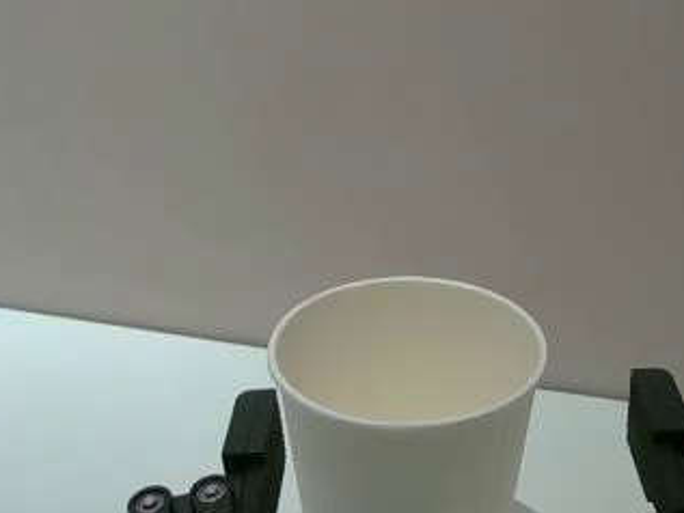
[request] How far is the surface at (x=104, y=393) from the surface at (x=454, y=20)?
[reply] 26 centimetres
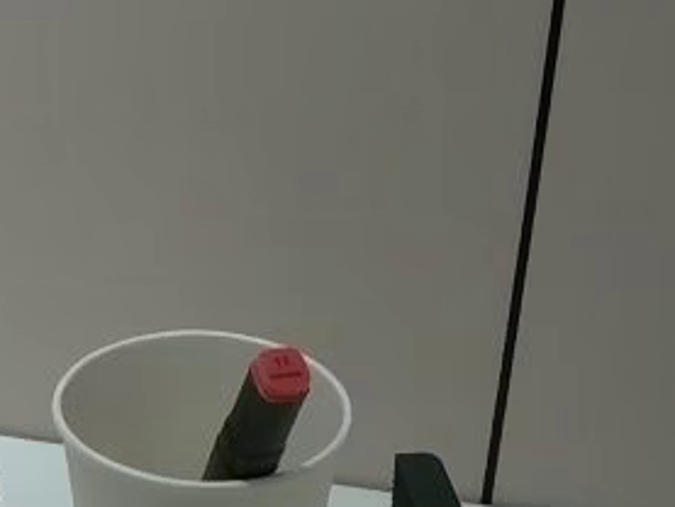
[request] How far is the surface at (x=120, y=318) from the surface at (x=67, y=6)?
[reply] 14 centimetres
